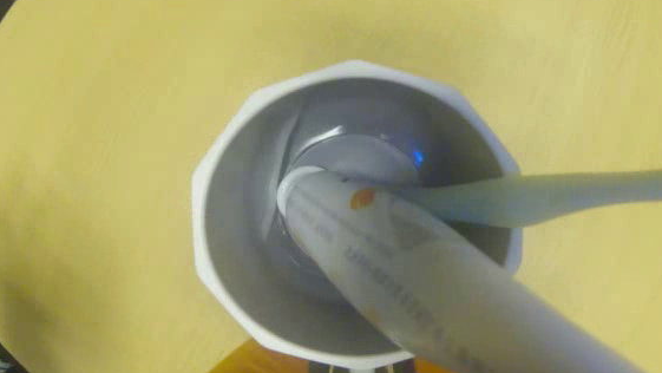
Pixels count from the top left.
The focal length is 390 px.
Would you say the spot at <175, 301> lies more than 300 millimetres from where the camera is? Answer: nope
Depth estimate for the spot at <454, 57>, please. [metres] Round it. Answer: 0.19 metres
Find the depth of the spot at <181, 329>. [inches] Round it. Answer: 8 inches
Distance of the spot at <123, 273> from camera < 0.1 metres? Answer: nope
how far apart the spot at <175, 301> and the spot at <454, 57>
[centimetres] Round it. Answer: 22 centimetres
